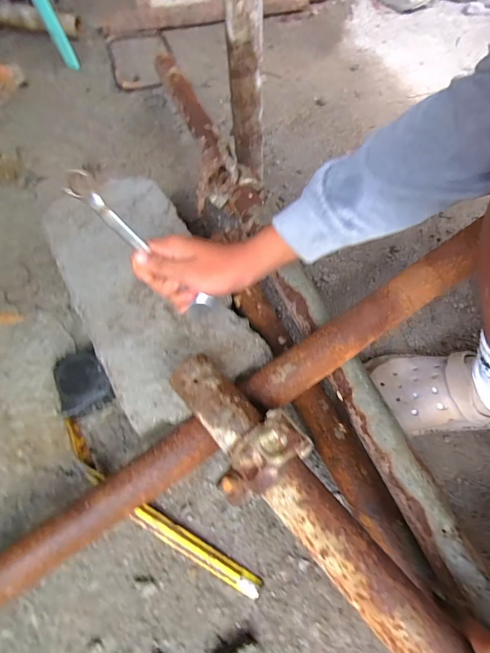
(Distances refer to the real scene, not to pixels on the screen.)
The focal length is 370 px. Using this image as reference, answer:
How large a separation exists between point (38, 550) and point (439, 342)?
1.926 ft

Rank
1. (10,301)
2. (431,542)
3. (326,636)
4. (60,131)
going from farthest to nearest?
(60,131) > (10,301) > (326,636) > (431,542)

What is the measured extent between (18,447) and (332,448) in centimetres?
42.9

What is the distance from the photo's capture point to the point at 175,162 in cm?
79.4

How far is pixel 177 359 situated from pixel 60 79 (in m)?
0.882

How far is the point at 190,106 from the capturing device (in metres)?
0.700

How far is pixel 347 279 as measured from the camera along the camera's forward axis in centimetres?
64.5

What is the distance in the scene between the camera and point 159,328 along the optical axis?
0.464m

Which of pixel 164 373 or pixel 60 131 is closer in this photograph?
pixel 164 373

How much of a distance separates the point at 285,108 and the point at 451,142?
70.2 cm

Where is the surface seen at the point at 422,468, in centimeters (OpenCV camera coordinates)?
(18.5, 14.7, 37.2)

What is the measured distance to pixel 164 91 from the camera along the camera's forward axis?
0.895 m

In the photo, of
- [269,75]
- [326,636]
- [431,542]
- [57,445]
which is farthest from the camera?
[269,75]

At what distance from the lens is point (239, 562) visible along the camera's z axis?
1.460 ft

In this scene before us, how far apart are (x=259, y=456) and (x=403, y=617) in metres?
0.155

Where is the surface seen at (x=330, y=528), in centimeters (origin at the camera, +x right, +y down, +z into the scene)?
(7.0, 16.5, 29.3)

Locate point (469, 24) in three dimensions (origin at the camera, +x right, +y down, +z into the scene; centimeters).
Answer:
(66.9, -89.7, 109.3)

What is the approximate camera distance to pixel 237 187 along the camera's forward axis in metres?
0.586

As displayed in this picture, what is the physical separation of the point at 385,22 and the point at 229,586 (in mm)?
1450

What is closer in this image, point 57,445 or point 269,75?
point 57,445

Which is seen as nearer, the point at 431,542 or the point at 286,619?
the point at 431,542

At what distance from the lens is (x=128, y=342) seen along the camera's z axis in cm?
45.4

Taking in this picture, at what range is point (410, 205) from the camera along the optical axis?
0.331 m
